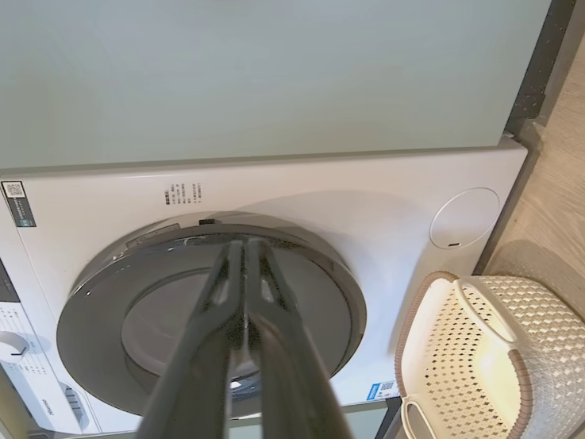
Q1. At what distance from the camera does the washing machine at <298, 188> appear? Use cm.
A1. 49.9 centimeters

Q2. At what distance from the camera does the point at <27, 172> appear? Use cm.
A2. 40.7 centimeters

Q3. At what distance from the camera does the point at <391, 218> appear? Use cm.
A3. 56.7 centimeters

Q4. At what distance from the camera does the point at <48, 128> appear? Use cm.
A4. 38.0 centimeters

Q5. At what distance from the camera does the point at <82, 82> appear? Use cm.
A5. 36.4 centimeters

